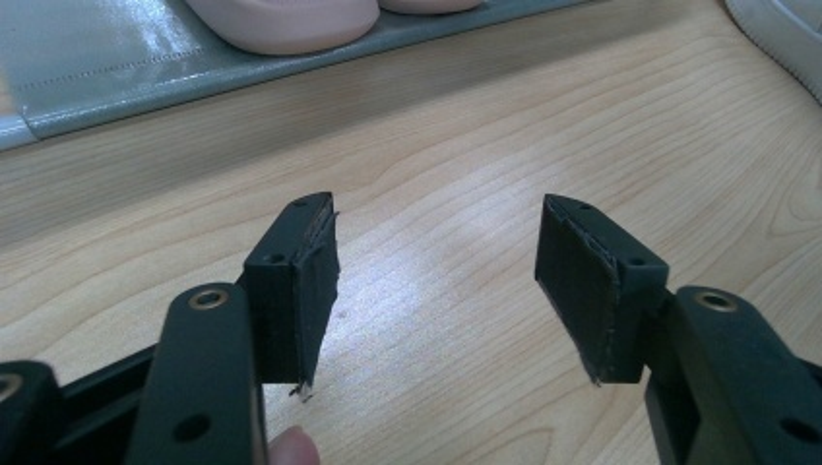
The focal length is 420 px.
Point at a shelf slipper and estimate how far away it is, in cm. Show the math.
Pixel: (266, 26)
Opposite edges: (210, 27), (369, 27)
Apparent span = 369 − 210 = 159 px
True span ≈ 7.6 cm
Distance from the camera = focal length × true span ÷ apparent span = 420 × 7.6 ÷ 159 = 20.1 cm
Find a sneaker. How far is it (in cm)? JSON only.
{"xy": [780, 24], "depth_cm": 32.9}
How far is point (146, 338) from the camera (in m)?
0.139
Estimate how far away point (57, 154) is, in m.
0.165
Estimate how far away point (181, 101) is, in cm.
19.0
